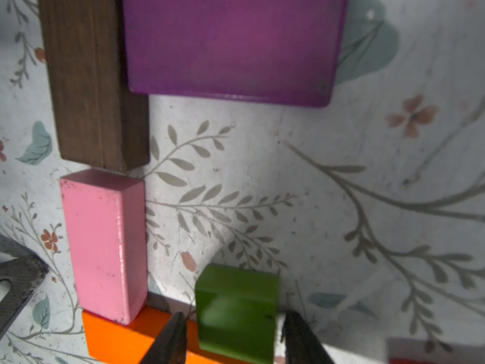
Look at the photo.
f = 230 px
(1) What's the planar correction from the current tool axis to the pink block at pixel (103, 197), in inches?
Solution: left by 2.0 in and up by 1.9 in
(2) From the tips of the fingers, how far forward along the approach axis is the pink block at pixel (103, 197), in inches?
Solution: ~0.5 in
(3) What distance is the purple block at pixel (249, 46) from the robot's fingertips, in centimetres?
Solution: ~9.3 cm
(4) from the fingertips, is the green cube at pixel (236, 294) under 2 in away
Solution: yes
